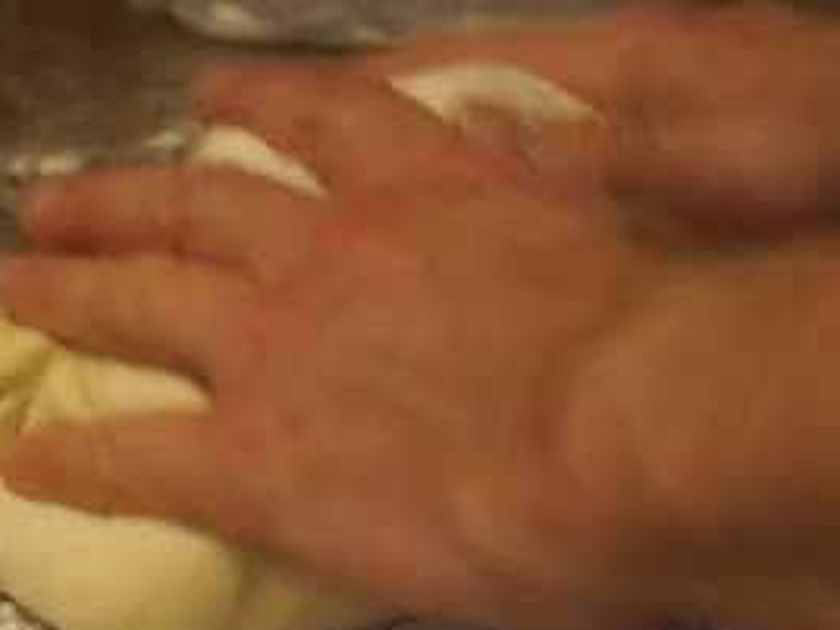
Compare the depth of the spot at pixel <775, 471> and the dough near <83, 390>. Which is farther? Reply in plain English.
The dough near <83, 390>, by depth.
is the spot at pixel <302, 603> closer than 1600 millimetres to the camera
yes
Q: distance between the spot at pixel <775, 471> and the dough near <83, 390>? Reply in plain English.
That's roughly 248 millimetres.
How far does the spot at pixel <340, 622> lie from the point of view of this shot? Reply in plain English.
I'd estimate 926 millimetres.
